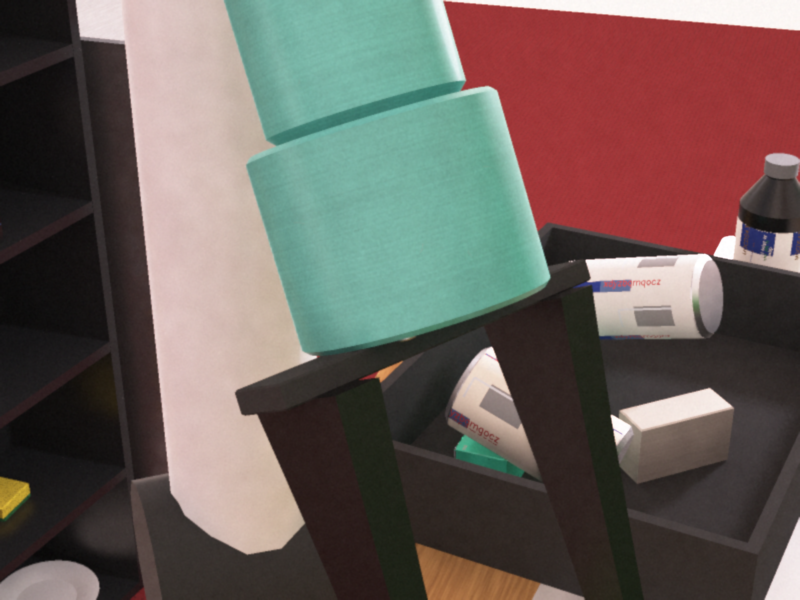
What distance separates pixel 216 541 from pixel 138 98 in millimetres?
234

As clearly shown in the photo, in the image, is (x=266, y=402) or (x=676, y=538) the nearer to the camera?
(x=266, y=402)

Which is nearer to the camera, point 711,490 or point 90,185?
point 711,490

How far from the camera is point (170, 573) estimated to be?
663 millimetres

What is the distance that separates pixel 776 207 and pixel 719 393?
0.634 ft

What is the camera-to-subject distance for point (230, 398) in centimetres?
62.9

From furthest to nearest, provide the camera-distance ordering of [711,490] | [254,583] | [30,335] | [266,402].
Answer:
[30,335]
[711,490]
[254,583]
[266,402]

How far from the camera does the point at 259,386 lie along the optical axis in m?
0.279

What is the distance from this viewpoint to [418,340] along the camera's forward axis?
30.2cm

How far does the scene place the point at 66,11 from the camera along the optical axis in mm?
1822

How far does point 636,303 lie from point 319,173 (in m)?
0.775

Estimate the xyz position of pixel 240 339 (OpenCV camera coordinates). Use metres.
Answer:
(-0.075, 0.018, 0.614)

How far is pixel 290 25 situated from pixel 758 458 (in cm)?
80.6

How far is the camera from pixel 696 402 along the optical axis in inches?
39.15

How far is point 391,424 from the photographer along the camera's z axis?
0.991 metres

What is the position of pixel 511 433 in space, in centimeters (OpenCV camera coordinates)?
(7.8, 9.3, 91.6)

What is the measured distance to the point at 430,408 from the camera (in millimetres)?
1053
